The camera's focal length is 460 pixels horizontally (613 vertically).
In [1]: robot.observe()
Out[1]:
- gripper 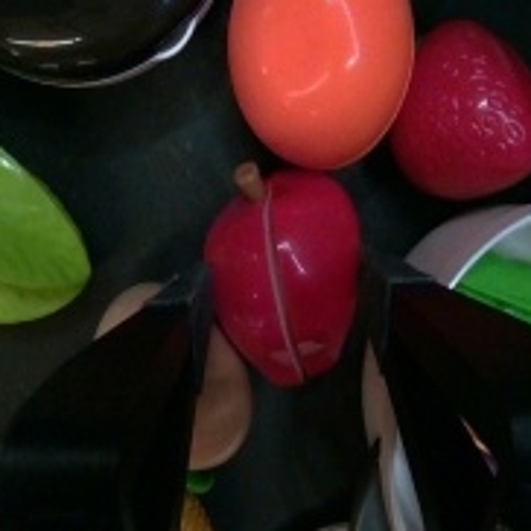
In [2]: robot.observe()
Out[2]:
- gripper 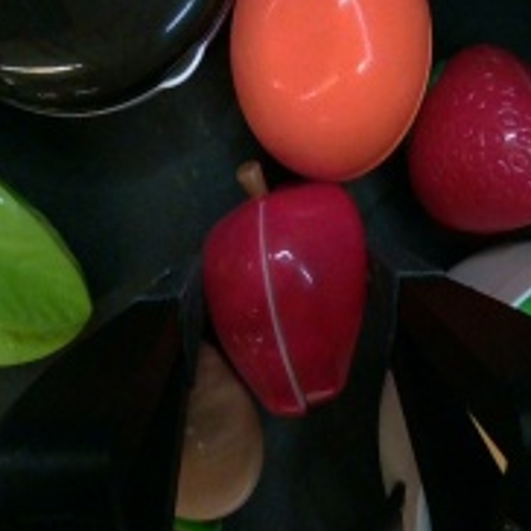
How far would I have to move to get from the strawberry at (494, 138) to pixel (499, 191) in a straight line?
~1.2 centimetres
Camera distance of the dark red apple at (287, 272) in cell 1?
~14.1 centimetres
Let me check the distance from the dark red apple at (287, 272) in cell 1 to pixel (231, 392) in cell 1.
~4.3 centimetres
